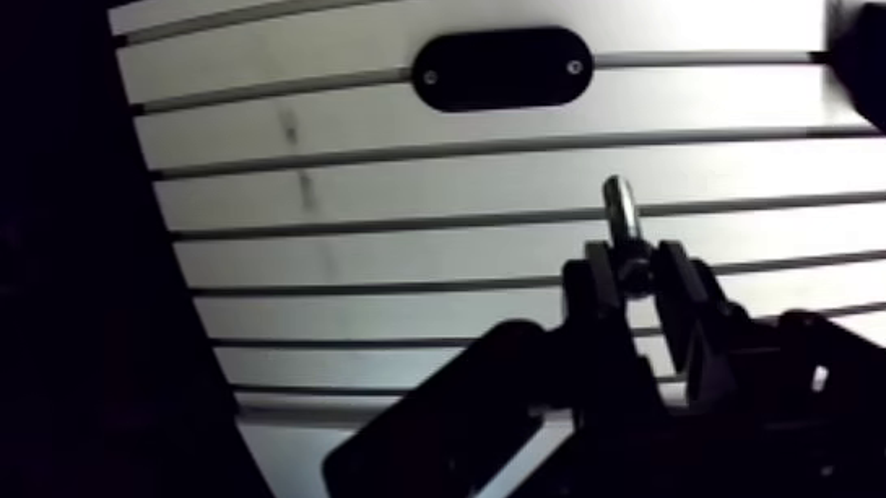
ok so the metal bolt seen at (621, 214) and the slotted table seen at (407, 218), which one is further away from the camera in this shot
the slotted table
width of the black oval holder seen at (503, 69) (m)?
approx. 0.045 m
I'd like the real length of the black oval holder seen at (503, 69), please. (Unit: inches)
approx. 4.1 in
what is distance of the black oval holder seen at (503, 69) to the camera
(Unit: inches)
approx. 13.6 in
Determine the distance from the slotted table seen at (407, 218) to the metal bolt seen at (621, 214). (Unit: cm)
approx. 24.5 cm
